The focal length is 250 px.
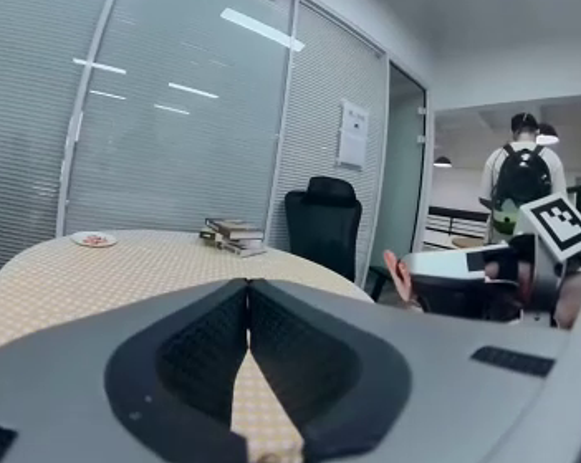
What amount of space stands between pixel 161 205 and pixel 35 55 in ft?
3.101

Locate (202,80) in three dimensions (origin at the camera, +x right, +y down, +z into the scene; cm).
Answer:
(-43.4, -76.4, 105.5)

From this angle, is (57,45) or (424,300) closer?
(424,300)

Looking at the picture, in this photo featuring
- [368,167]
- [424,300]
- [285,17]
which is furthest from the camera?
[368,167]

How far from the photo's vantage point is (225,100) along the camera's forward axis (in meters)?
1.164

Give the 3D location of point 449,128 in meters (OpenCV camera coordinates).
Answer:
(2.301, -1.301, 3.144)

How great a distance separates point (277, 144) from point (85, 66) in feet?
3.661

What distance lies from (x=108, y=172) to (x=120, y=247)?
439 millimetres

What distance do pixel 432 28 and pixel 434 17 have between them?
0.637 feet

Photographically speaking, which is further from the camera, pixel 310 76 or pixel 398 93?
pixel 398 93

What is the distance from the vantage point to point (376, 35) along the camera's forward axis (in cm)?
182.2

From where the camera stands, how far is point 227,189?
4.294 feet

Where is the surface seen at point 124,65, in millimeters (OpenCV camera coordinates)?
(-751, -736, 804)

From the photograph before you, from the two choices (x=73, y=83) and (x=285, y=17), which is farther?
(x=285, y=17)

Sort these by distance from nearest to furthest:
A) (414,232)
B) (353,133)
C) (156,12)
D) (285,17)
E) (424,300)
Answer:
1. (424,300)
2. (156,12)
3. (285,17)
4. (353,133)
5. (414,232)

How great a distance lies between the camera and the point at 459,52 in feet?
7.565

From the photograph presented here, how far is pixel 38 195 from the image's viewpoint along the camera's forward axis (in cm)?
75.3

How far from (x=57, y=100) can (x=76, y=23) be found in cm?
38.7

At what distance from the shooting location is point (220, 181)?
127.3cm

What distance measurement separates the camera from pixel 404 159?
2.627 metres

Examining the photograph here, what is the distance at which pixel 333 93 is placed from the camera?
162.1cm

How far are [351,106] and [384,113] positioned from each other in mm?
483

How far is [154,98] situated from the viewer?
0.942 m
